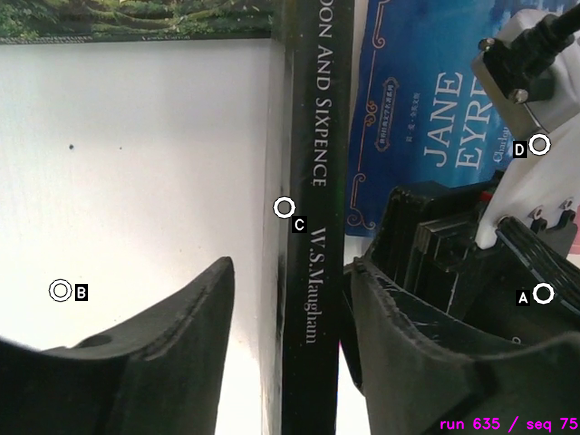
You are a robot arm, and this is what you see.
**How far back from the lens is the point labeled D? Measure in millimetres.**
Approximately 116 millimeters

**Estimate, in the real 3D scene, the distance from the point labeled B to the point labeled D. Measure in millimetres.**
Approximately 268 millimeters

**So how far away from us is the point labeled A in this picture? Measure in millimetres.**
Approximately 126 millimeters

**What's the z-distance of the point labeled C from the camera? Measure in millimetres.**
Approximately 106 millimeters

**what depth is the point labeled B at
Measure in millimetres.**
Approximately 249 millimeters

